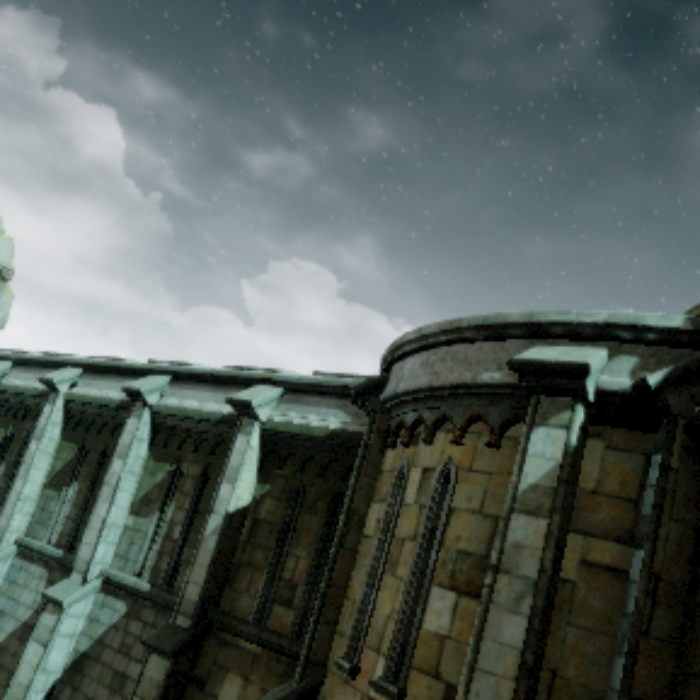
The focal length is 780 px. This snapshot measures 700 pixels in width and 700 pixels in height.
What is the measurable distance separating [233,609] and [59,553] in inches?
223

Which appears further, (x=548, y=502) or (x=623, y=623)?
(x=548, y=502)

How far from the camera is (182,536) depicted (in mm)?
15504

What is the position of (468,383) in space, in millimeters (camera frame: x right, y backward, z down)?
(1367, -8637, 413)

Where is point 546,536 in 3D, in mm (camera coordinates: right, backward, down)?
(1881, -7150, 1794)

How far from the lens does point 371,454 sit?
10.9 m

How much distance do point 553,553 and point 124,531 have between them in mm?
11830

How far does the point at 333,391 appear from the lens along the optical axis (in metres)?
14.1

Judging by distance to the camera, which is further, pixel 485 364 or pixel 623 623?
pixel 485 364

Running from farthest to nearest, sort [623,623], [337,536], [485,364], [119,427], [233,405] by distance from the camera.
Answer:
[119,427], [233,405], [337,536], [485,364], [623,623]

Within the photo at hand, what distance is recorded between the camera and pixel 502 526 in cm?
746

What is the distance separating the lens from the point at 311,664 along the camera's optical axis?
1007 cm

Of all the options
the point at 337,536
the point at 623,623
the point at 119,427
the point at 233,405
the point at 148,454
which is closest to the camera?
the point at 623,623

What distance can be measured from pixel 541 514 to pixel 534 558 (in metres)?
0.42

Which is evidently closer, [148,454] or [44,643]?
[44,643]

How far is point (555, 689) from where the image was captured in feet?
22.6

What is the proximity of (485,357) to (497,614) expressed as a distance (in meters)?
2.83

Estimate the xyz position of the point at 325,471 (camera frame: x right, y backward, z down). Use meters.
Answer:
(-0.38, -13.72, 2.19)

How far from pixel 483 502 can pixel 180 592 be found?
8.03m

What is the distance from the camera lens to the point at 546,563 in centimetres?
704

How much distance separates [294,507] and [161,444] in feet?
14.3

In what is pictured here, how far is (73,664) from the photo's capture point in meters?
15.7

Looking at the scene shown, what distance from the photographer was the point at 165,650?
13.3m
